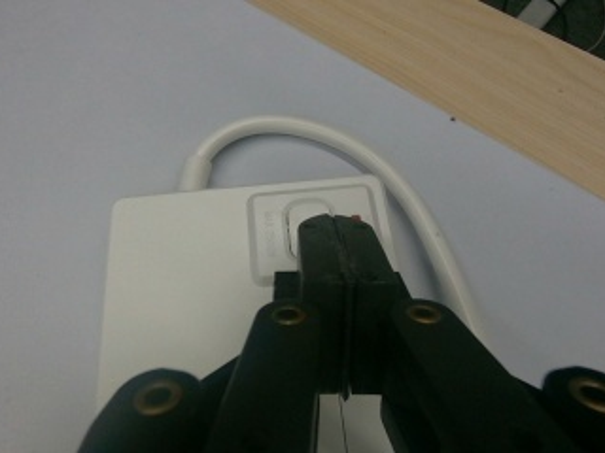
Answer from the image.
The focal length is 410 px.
Question: What distance is the point at [97, 148] from the camera at?
a: 10 centimeters
b: 43 centimeters
c: 27 centimeters
d: 16 centimeters
Answer: d

Question: How long would a straight line from the point at [84, 65] to the point at [445, 170] be?
a: 16 centimeters
b: 10 centimeters
Answer: a

Question: From the camera, how far is the point at [210, 89]?
a: 17 centimeters
b: 12 centimeters
Answer: a

Question: If you measured from the camera, would the point at [331, 174] or the point at [84, 65] be closer?
a: the point at [331, 174]
b: the point at [84, 65]
Answer: a

Question: How far is the point at [445, 170] from me, looking through this camera?
a: 28 centimeters
b: 16 centimeters
Answer: b

Question: Depth reading at the point at [598, 161]?
a: 27 centimeters
b: 12 centimeters
c: 8 centimeters
d: 18 centimeters
Answer: d

Question: Find out if the point at [301, 123] is farther than 10 centimeters from the camera
a: Yes
b: No
Answer: a

Question: what is distance between the point at [598, 161] and the point at [301, 123]
a: 4 centimeters
b: 7 centimeters
c: 13 centimeters
d: 2 centimeters
Answer: c

